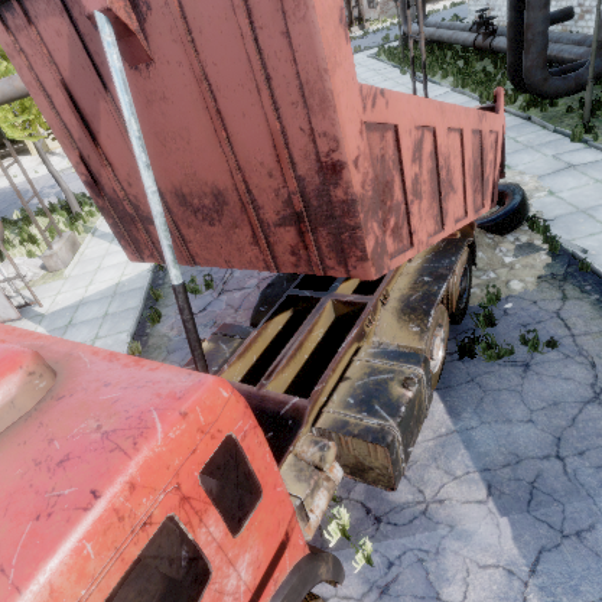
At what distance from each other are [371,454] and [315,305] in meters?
2.54

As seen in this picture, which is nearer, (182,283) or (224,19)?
(224,19)

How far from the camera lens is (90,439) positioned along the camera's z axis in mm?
2240

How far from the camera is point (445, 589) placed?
15.7ft

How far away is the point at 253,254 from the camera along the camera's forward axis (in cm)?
439

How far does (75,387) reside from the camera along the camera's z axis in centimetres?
264

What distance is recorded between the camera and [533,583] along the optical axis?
4671mm

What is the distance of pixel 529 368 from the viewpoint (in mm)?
6961

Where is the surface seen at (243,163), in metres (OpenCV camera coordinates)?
(-0.48, -1.09, 3.71)

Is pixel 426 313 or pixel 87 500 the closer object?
pixel 87 500

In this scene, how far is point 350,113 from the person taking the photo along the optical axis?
10.5 feet

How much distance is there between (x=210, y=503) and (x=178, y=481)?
1.00 feet

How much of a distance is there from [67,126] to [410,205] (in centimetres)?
338

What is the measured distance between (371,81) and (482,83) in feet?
29.2

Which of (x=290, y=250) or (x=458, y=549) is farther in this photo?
(x=458, y=549)

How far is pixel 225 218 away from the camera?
4.22m

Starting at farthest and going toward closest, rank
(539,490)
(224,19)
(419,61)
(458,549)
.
1. (419,61)
2. (539,490)
3. (458,549)
4. (224,19)

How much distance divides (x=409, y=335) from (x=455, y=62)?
22.6 m

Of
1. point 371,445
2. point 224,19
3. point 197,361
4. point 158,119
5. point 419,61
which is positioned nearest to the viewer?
point 224,19

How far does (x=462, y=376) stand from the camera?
7113 mm

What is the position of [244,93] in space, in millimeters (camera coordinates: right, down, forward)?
(-410, -1461, 3296)

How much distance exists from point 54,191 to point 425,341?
78.6ft

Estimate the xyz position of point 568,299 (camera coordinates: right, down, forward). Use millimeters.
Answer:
(4387, 0, 8006)
